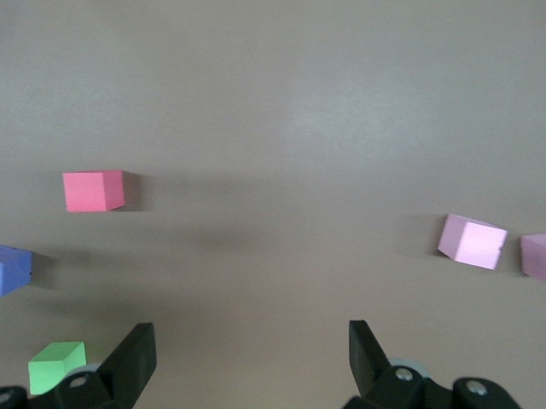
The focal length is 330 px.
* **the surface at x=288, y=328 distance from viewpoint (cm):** 58.0
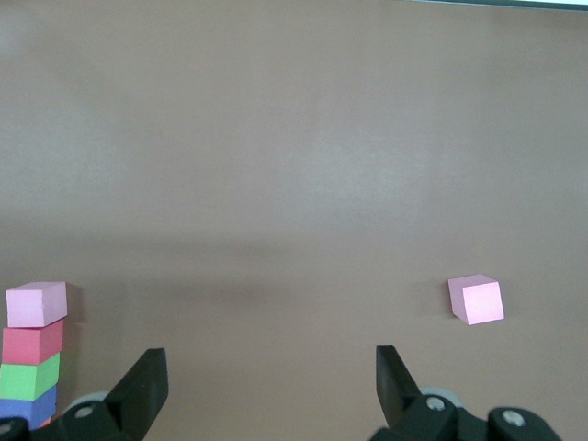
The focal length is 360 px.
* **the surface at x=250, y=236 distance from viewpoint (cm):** 62.6
